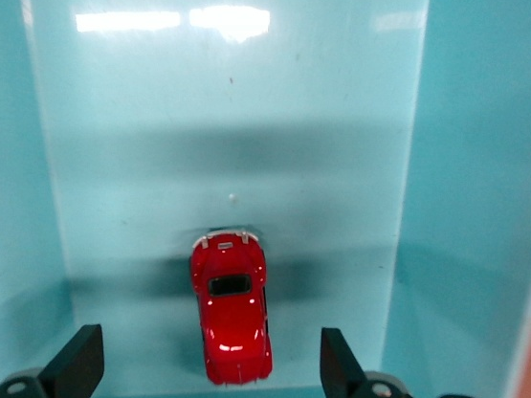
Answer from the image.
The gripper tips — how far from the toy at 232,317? The gap is 4.5 cm.
